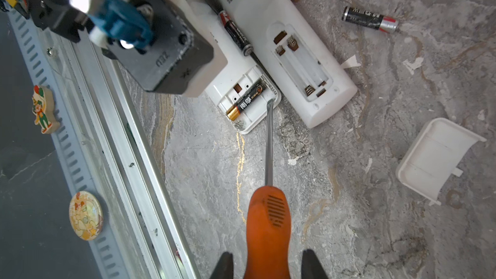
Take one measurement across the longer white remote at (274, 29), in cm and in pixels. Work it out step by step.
Physical size ≈ 4.5 cm
Edges: (253, 45), (299, 12)
Apparent size = √((299 − 253)² + (45 − 12)²) = 57 px
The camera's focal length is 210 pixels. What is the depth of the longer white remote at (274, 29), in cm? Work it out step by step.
Depth = focal length × physical size ÷ apparent size = 210 × 4.5 ÷ 57 = 16.6 cm
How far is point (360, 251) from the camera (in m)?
0.190
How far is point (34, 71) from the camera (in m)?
0.283
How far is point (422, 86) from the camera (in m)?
0.171
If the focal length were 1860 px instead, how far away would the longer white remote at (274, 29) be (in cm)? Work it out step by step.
Depth = focal length × physical size ÷ apparent size = 1860 × 4.5 ÷ 57 = 146.8 cm
